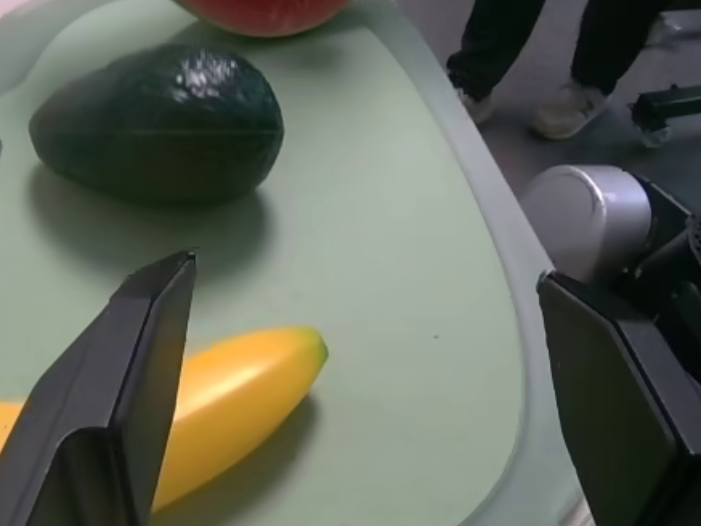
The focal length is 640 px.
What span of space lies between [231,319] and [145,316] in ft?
0.346

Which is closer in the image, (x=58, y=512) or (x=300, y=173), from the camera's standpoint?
(x=58, y=512)

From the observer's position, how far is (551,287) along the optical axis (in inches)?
4.80

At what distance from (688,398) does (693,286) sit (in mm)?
273

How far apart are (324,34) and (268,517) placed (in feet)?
0.783

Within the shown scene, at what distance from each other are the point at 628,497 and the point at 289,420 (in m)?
0.105

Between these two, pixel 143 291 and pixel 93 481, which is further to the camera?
pixel 143 291

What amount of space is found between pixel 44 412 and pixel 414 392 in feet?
0.418

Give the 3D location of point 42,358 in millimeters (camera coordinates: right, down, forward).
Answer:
(-93, 29, 185)

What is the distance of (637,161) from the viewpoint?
158.5cm

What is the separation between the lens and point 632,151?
5.268 ft

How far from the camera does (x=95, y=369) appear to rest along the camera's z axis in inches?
3.36

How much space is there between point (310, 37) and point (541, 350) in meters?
0.196

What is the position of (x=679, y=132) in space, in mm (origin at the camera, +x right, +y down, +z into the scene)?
(843, -337, 1659)

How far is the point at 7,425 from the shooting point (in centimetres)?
13.8

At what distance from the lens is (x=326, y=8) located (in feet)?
1.000

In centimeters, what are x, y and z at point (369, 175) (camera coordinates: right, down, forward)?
(0.7, -3.5, 25.1)

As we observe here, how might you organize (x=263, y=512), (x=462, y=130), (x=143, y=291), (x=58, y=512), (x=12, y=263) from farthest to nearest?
(x=462, y=130) > (x=12, y=263) > (x=263, y=512) > (x=143, y=291) > (x=58, y=512)

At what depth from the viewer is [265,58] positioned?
29.9 cm

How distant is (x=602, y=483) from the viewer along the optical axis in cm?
10.1

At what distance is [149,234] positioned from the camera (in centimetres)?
22.0

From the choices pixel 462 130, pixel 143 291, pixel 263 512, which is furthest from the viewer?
pixel 462 130

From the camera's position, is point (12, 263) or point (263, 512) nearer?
point (263, 512)
